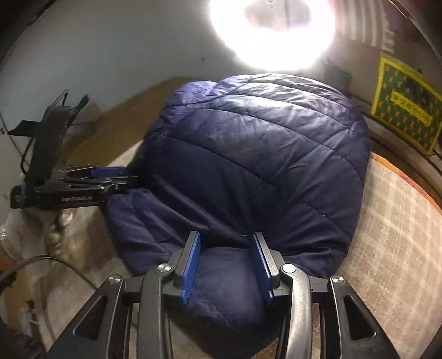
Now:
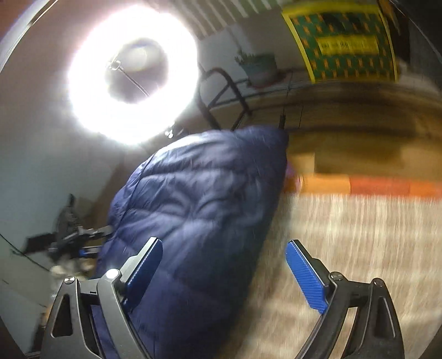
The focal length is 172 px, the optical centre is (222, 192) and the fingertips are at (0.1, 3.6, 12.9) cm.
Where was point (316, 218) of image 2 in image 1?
[381, 185]
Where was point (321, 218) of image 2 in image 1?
[384, 187]
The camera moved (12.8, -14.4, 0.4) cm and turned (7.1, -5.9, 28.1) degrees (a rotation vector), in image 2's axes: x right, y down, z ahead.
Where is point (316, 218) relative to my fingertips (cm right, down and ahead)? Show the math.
Same point in image 1: (381, 185)
Lens distortion: too large to triangulate
Estimated depth ≈ 14.2 cm
Right of the camera ≈ 8.7 cm
Down from the camera ≈ 2.4 cm
Offset = (right, down, depth) − fingertips = (8.7, 2.4, 14.2) − (0.1, 3.6, 12.9) = (8.6, -1.2, 1.3) cm
Would closing now pinch that exact spot? no
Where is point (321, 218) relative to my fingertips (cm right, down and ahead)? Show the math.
Same point in image 1: (384, 187)
Lens distortion: too large to triangulate
Estimated depth ≈ 13.8 cm
Right of the camera ≈ 9.1 cm
Down from the camera ≈ 2.4 cm
Offset = (right, down, depth) − fingertips = (9.1, 2.4, 13.8) − (0.1, 3.6, 12.9) = (9.0, -1.2, 0.9) cm
Would closing now pinch that exact spot? no
